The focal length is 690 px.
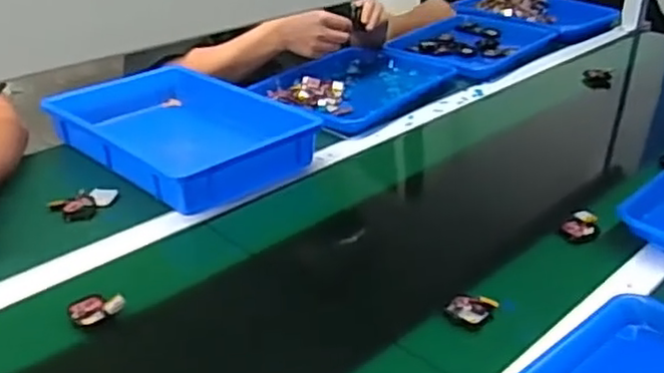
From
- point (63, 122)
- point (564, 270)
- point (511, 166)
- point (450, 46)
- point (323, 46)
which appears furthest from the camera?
point (511, 166)

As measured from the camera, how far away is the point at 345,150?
3.266ft

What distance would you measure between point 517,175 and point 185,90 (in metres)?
1.138

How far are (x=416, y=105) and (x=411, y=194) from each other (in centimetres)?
133.1

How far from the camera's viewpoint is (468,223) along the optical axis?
2187 mm

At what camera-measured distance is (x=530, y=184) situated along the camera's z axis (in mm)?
1925

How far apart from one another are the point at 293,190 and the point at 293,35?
34.3 cm

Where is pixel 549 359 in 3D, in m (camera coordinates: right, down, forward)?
(0.186, 0.148, 0.589)

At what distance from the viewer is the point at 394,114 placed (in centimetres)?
109.1

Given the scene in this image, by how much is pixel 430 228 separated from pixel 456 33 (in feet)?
3.312

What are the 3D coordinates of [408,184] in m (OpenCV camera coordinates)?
(0.275, -0.005, 2.468)

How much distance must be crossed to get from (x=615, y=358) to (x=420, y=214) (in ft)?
5.698

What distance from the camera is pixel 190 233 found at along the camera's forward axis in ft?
2.670

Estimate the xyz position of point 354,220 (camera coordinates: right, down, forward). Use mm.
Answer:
(55, 83, 1690)

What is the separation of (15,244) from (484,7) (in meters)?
1.168

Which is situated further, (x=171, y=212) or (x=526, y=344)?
(x=171, y=212)

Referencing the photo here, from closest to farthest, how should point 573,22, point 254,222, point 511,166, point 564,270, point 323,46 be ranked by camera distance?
point 564,270
point 254,222
point 323,46
point 573,22
point 511,166

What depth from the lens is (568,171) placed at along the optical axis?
178.3 cm

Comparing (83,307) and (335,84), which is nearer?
(83,307)

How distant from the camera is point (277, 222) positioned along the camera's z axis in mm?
849

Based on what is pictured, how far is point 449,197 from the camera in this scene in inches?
88.62

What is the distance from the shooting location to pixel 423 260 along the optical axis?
7.810 feet

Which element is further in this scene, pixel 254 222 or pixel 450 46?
pixel 450 46
